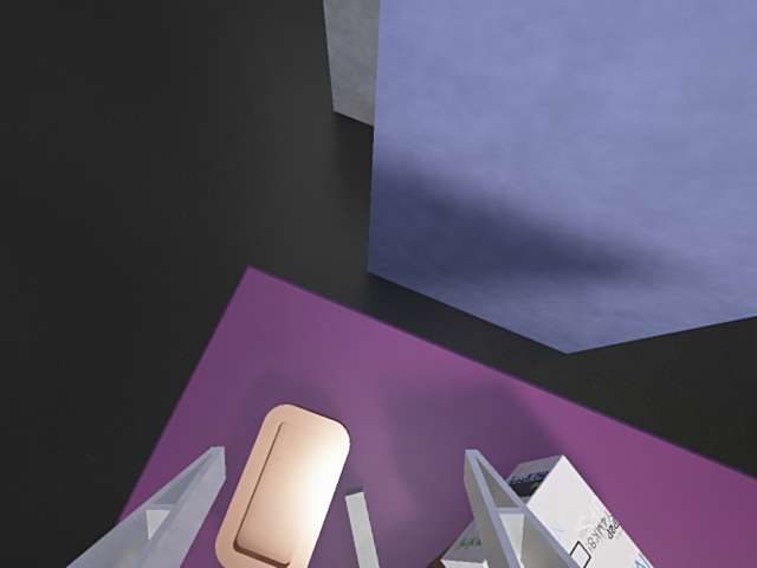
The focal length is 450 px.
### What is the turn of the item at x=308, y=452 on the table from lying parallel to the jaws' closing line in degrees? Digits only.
71

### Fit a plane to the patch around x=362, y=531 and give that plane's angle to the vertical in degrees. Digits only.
90

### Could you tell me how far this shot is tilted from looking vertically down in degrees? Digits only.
14

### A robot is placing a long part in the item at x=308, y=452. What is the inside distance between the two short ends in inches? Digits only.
2.7

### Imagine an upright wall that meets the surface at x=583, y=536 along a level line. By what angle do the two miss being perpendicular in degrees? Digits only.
24

